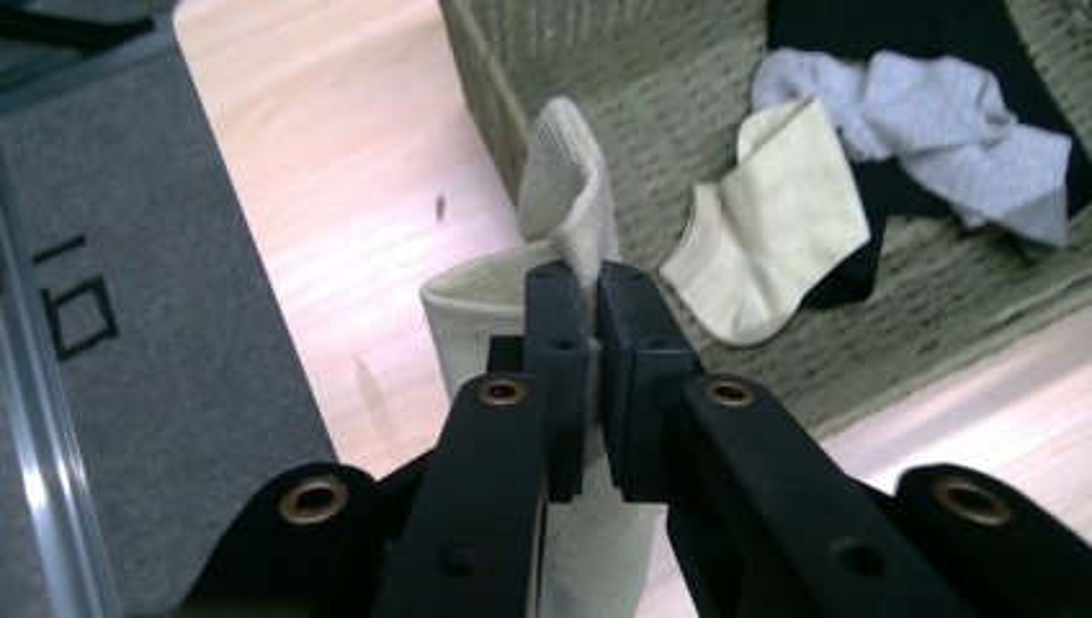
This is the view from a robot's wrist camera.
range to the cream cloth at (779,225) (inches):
12.1
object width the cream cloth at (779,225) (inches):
3.0
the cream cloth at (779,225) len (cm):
11.8
